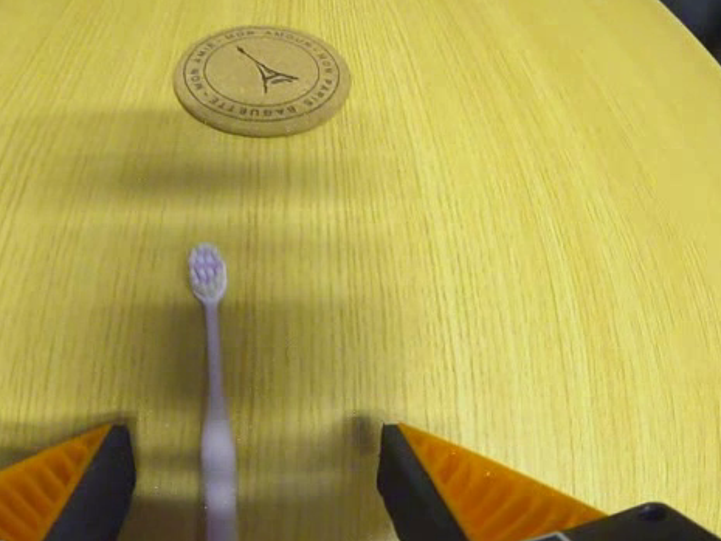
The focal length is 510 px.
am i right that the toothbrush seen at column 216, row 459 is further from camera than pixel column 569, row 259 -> no
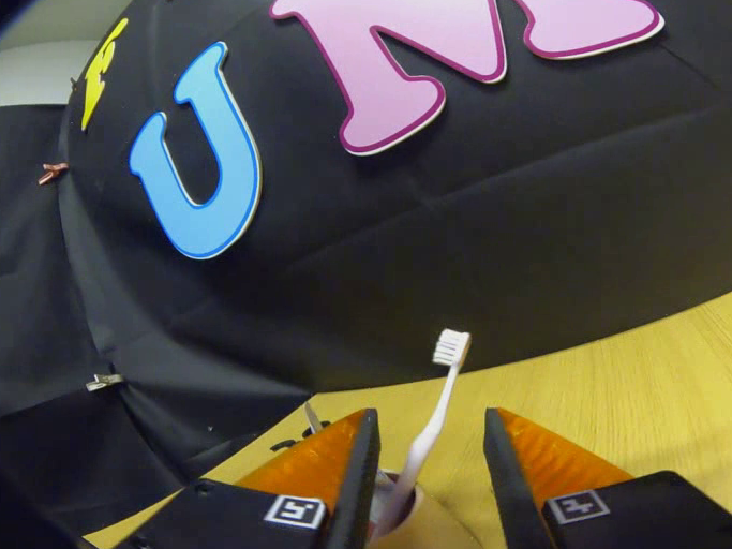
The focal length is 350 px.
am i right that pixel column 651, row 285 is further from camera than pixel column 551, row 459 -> yes
